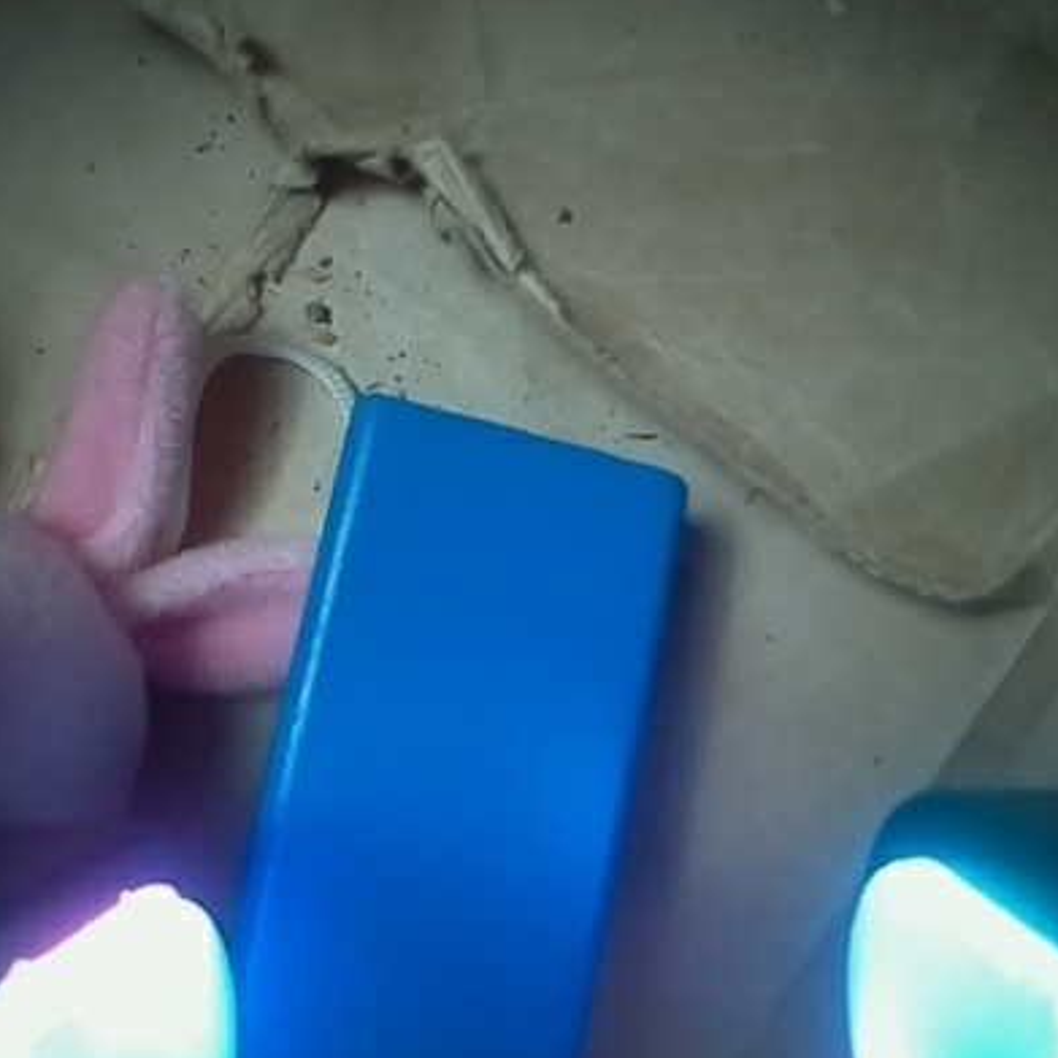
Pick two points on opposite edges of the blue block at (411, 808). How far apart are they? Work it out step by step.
True size ~ 2.9 cm
Edges: (268, 781), (619, 848)
Apparent size = sqrt((619 - 268)**2 + (848 - 781)**2) = 357 px
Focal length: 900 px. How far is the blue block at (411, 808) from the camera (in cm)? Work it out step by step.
Distance from the camera = focal length * true size / apparent size = 900 * 2.9 / 357 = 7.3 cm
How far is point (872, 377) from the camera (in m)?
0.085
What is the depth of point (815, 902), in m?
0.084
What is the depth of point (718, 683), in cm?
8.8
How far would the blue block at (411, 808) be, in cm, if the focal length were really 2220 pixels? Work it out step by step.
Distance from the camera = focal length * true size / apparent size = 2220 * 2.9 / 357 = 18.0 cm
